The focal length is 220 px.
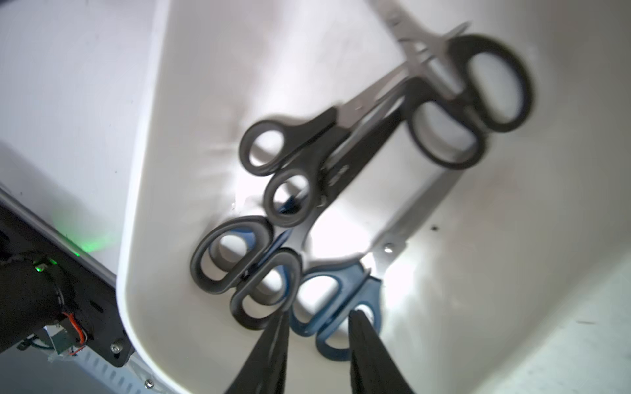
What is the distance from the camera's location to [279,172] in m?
0.132

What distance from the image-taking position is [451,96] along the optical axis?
0.111 m

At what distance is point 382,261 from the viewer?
141 millimetres

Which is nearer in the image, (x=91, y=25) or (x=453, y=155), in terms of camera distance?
(x=453, y=155)

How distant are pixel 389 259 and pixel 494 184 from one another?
0.069m

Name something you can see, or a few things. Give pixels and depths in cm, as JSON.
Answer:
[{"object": "storage box", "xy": [153, 170], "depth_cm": 9.8}, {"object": "dark blue scissors", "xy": [344, 299], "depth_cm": 14.8}]

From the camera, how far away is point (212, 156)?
12.6 centimetres

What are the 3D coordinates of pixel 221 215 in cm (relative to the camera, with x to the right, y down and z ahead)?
(-6.4, 1.3, 15.3)

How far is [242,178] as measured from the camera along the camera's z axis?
0.146 metres

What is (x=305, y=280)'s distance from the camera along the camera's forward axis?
15.2 centimetres

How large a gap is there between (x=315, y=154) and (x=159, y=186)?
7.9 cm

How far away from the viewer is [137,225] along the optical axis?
102 mm

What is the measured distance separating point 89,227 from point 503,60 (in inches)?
12.14

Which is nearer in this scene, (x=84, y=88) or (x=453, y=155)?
(x=453, y=155)

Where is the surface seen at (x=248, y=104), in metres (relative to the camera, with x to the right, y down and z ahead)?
(-0.039, -0.051, 0.131)

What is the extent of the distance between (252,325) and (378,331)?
0.283 ft

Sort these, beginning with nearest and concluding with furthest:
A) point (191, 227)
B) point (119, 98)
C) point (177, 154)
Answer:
point (177, 154), point (191, 227), point (119, 98)

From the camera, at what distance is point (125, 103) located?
15.5cm
